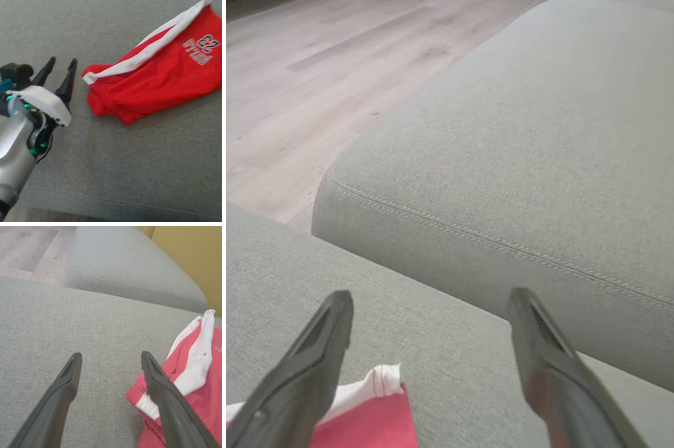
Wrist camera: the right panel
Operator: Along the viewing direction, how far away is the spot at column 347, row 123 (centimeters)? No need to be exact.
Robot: Around 133 centimeters
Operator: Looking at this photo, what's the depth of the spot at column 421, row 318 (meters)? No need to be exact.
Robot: Around 0.30 meters
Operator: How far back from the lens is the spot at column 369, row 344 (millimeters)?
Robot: Around 265 millimeters
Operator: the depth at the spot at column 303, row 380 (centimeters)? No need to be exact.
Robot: Around 7 centimeters
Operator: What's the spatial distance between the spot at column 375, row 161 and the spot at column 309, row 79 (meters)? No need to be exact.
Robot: Around 1.29 meters
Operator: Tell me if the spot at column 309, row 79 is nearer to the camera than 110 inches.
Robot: Yes
